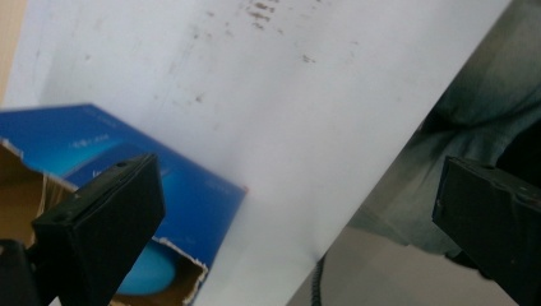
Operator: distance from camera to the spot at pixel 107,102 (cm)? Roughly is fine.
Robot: 37 centimeters
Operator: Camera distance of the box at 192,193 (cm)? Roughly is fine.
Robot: 31 centimeters
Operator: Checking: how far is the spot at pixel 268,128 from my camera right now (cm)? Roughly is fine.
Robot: 36 centimeters
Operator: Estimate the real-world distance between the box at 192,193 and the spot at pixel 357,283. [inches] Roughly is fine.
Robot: 42 inches
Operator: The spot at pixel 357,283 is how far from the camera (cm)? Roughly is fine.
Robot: 114 centimeters
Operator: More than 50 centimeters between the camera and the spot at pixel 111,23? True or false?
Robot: false
